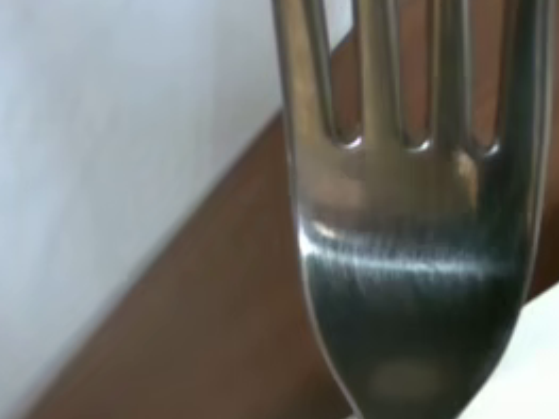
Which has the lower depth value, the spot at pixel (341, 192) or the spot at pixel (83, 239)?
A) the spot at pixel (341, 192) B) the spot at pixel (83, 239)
A) the spot at pixel (341, 192)
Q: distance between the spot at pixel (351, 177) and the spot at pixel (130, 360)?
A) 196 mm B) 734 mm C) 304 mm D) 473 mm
D) 473 mm
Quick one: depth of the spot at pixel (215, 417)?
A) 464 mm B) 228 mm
A) 464 mm
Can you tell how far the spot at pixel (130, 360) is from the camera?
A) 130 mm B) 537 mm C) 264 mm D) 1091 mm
B) 537 mm
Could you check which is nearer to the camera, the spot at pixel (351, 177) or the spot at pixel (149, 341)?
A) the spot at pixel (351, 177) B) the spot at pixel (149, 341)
A) the spot at pixel (351, 177)
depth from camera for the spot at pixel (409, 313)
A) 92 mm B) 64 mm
A) 92 mm
